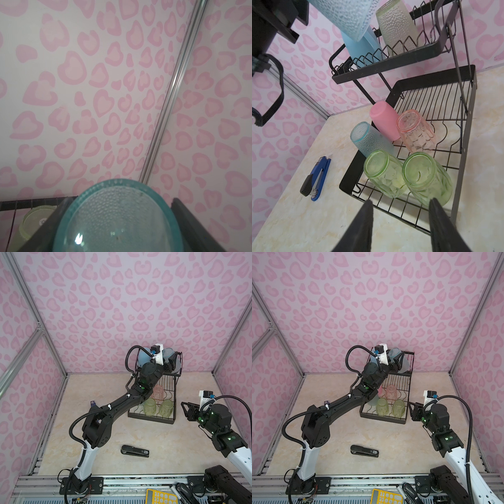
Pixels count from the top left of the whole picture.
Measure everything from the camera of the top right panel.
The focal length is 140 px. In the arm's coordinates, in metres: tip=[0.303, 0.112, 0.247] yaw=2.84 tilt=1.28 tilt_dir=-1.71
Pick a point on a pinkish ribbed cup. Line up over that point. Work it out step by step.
Pinkish ribbed cup: at (414, 131)
Spot straight below the gripper: (463, 246)
Offset right in the picture ≈ -0.024 m
Offset up in the picture ≈ 0.176 m
Picture right, in the arm's axes = (cos(yaw), sin(yaw)) = (cos(2.84), sin(2.84)) = (-0.955, 0.297)
Picture up, in the arm's axes = (-sin(yaw), cos(yaw)) = (-0.297, -0.955)
Move = offset right × picture right + offset up × picture up = -0.024 × (-0.955, 0.297) + 0.176 × (-0.297, -0.955) = (-0.029, -0.175) m
Goal = tip + move = (0.303, 0.112) + (-0.029, -0.175) = (0.274, -0.063) m
Distance to move = √((-0.029)² + (-0.175)²) = 0.177 m
Lined up to begin with (within 0.02 m)? 0.177 ≥ 0.02, so no
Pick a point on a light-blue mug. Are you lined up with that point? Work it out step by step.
Light-blue mug: at (360, 47)
Spot straight below the gripper: (463, 246)
Offset right in the picture ≈ -0.079 m
Offset up in the picture ≈ 0.321 m
Picture right, in the arm's axes = (cos(yaw), sin(yaw)) = (cos(2.84), sin(2.84)) = (-0.955, 0.297)
Picture up, in the arm's axes = (-sin(yaw), cos(yaw)) = (-0.297, -0.955)
Move = offset right × picture right + offset up × picture up = -0.079 × (-0.955, 0.297) + 0.321 × (-0.297, -0.955) = (-0.020, -0.330) m
Goal = tip + move = (0.303, 0.112) + (-0.020, -0.330) = (0.283, -0.218) m
Distance to move = √((-0.020)² + (-0.330)²) = 0.331 m
Lined up (within 0.02 m)? 0.331 ≥ 0.02, so no
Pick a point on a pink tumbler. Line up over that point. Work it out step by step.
Pink tumbler: at (384, 117)
Spot straight below the gripper: (463, 246)
Offset right in the picture ≈ -0.103 m
Offset up in the picture ≈ 0.250 m
Picture right, in the arm's axes = (cos(yaw), sin(yaw)) = (cos(2.84), sin(2.84)) = (-0.955, 0.297)
Picture up, in the arm's axes = (-sin(yaw), cos(yaw)) = (-0.297, -0.955)
Move = offset right × picture right + offset up × picture up = -0.103 × (-0.955, 0.297) + 0.250 × (-0.297, -0.955) = (0.024, -0.269) m
Goal = tip + move = (0.303, 0.112) + (0.024, -0.269) = (0.327, -0.157) m
Distance to move = √(0.024² + (-0.269)²) = 0.270 m
Lined up to begin with (within 0.02 m)? 0.270 ≥ 0.02, so no
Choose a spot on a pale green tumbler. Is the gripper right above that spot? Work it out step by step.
Pale green tumbler: at (395, 26)
Spot straight below the gripper: (463, 246)
Offset right in the picture ≈ 0.016 m (measured in the arm's xy plane; from this camera angle, the point appears left of the landing spot)
Offset up in the picture ≈ 0.279 m
Picture right, in the arm's axes = (cos(yaw), sin(yaw)) = (cos(2.84), sin(2.84)) = (-0.955, 0.297)
Picture up, in the arm's axes = (-sin(yaw), cos(yaw)) = (-0.297, -0.955)
Move = offset right × picture right + offset up × picture up = 0.016 × (-0.955, 0.297) + 0.279 × (-0.297, -0.955) = (-0.098, -0.262) m
Goal = tip + move = (0.303, 0.112) + (-0.098, -0.262) = (0.205, -0.150) m
Distance to move = √((-0.098)² + (-0.262)²) = 0.280 m
Lined up (within 0.02 m)? 0.280 ≥ 0.02, so no
